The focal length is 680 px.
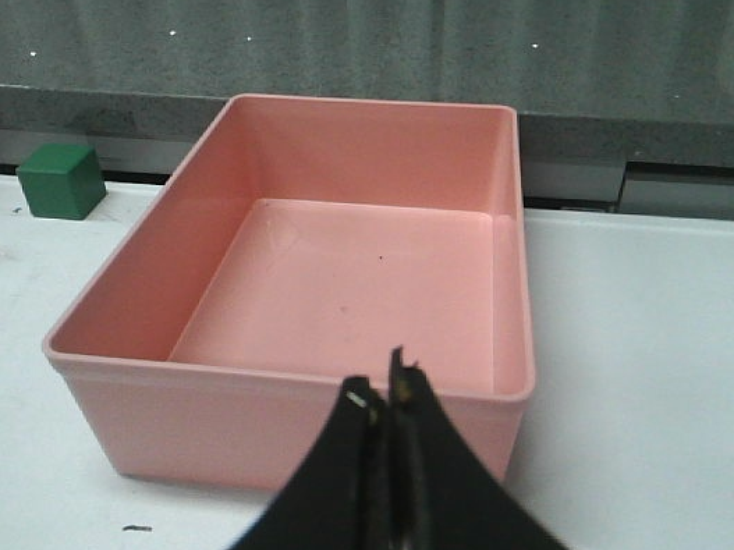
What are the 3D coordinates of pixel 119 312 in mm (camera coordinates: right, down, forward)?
(-144, 22, 403)

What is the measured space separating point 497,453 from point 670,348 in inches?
7.94

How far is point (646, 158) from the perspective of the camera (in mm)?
564

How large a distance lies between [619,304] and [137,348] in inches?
13.32

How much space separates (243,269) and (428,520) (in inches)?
18.88

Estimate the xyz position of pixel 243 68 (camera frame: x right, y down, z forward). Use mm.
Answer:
(-117, -195, 643)

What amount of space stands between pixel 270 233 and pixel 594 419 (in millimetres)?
296

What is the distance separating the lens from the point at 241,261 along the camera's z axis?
0.550m

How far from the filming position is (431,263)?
0.547m

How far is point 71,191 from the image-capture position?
0.591 meters

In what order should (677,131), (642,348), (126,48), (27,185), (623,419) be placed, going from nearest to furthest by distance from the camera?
(623,419) < (642,348) < (677,131) < (27,185) < (126,48)

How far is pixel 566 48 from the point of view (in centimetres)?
67.7

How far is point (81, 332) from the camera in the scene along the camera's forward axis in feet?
1.202

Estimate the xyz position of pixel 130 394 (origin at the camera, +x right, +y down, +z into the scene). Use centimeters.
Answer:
(-11.7, 5.9, 34.4)

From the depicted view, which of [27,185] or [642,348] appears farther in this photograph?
[27,185]

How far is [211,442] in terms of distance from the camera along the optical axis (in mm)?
362

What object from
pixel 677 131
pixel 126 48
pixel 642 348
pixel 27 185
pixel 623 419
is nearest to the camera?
pixel 623 419

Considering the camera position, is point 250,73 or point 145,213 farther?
point 250,73

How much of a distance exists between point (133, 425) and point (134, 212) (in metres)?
0.303

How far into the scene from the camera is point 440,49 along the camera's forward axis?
0.679 meters

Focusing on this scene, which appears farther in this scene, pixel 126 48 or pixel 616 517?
pixel 126 48

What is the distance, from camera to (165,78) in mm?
625
